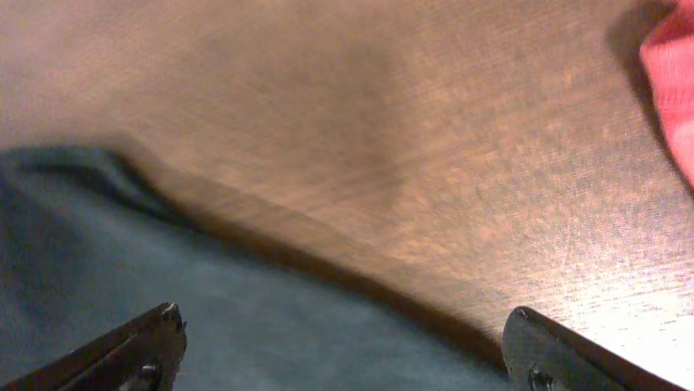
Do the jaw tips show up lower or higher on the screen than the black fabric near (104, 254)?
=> lower
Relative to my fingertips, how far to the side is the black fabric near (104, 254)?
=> 146 millimeters to the left
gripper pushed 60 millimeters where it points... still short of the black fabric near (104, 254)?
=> yes
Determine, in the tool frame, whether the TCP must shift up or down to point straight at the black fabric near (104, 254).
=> down
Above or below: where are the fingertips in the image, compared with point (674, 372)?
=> above
